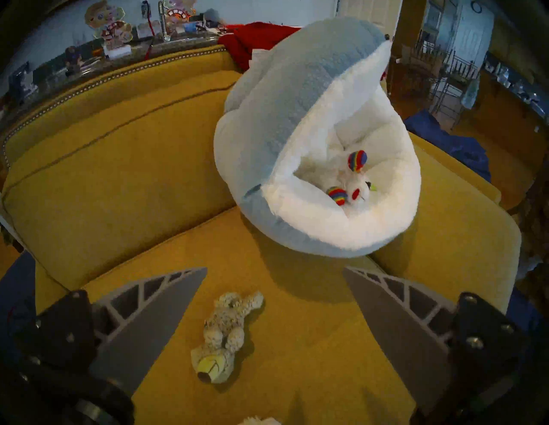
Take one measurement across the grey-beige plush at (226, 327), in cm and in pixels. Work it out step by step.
Actual size ≈ 11.9 cm
Edges: (205, 375), (241, 296)
Size in pixels = √((241 - 205)² + (375 - 296)²) = 87 px
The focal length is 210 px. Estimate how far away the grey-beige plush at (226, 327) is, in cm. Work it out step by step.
Depth = focal length · actual size / size in pixels = 210 · 11.9 / 87 = 28.7 cm
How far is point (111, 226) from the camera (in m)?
0.379
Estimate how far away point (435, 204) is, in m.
0.527
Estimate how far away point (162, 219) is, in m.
0.427
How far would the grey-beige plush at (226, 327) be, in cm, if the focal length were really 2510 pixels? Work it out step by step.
Depth = focal length · actual size / size in pixels = 2510 · 11.9 / 87 = 343.3 cm
